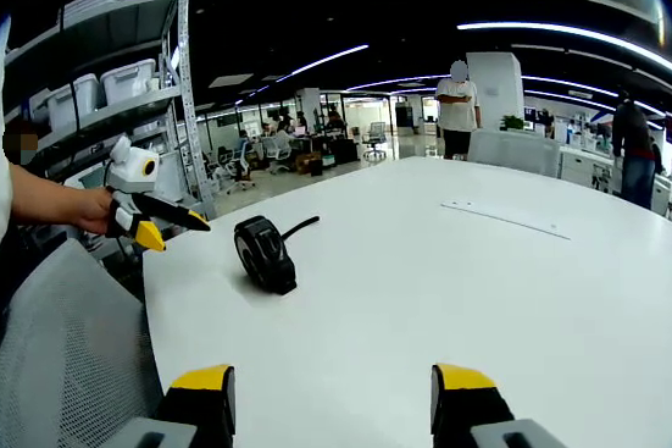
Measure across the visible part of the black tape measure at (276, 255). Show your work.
True size ≈ 7.7 cm
Opposite edges: (276, 230), (276, 292)
Size in the image = 292 − 230 = 62 px
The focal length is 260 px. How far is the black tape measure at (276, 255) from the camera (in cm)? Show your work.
Distance = focal length × true size ÷ size in the image = 260 × 7.7 ÷ 62 = 32.3 cm
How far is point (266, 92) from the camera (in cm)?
520.2
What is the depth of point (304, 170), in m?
4.701
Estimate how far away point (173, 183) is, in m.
1.065
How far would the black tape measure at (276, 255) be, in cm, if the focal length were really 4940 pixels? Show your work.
Distance = focal length × true size ÷ size in the image = 4940 × 7.7 ÷ 62 = 613.5 cm
